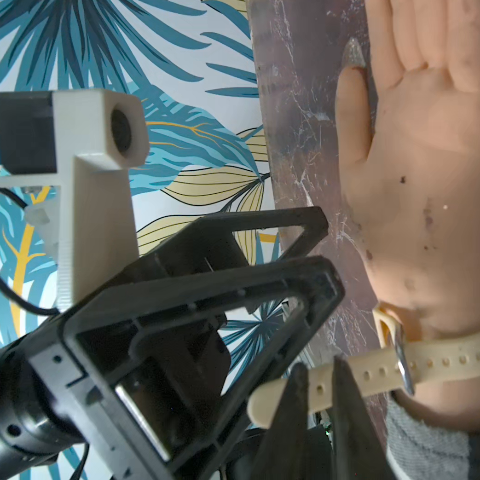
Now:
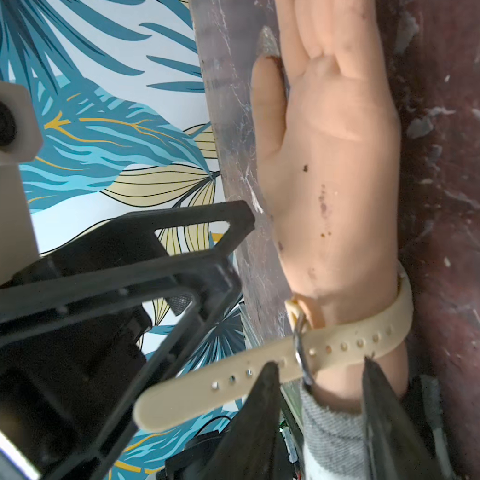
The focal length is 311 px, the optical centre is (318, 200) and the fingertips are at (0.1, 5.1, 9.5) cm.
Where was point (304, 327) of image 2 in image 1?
[403, 338]
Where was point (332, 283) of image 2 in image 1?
[433, 296]
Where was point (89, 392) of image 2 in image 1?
[201, 383]
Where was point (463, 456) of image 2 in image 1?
out of view
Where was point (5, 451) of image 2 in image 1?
[145, 431]
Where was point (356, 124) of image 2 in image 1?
[472, 139]
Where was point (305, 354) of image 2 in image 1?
[407, 366]
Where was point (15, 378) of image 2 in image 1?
[150, 365]
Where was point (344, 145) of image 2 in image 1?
[456, 159]
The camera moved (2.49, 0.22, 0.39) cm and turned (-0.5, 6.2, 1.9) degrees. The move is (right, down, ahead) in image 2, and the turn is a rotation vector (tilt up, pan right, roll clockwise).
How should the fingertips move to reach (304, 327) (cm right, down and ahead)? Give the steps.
Match in image 1: (403, 338)
Lens distortion: small
Without the rotation = (403, 338) rotated by (0.5, -6.2, -1.9) degrees = (372, 329)
Disparity in x = 372 - 304 = 68 px
Pixels from centre = 372 - 318 = 54 px
Depth = (focal length * move right - pixels from centre * move ahead) / disparity = (311 * 2.49 - 54 * 0.39) / 68 = (774.39 - 21.06) / 68 = 753.33 / 68 = 11.1 cm
Right of the camera: about -0.5 cm
Down from the camera: about 4.3 cm
From the fingertips = (right, down, depth) - fingertips = (-0.5, 4.3, 11.1) - (0.1, 5.1, 9.5) = (-0.6, -0.8, 1.6) cm
Is that point where the fingertips would close? no
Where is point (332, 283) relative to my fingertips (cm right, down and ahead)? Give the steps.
Match in image 1: (433, 296)
Lens distortion: small
Without the rotation = (433, 296) rotated by (0.5, -6.2, -1.9) degrees = (399, 287)
Disparity in x = 399 - 332 = 67 px
Pixels from centre = 399 - 318 = 81 px
Depth = (focal length * move right - pixels from centre * move ahead) / disparity = (311 * 2.49 - 81 * 0.39) / 67 = (774.39 - 31.59) / 67 = 742.8 / 67 = 11.1 cm
Right of the camera: about 0.5 cm
Down from the camera: about 2.8 cm
From the fingertips = (right, down, depth) - fingertips = (0.5, 2.8, 11.1) - (0.1, 5.1, 9.5) = (0.4, -2.3, 1.6) cm
Is that point where the fingertips would close? no
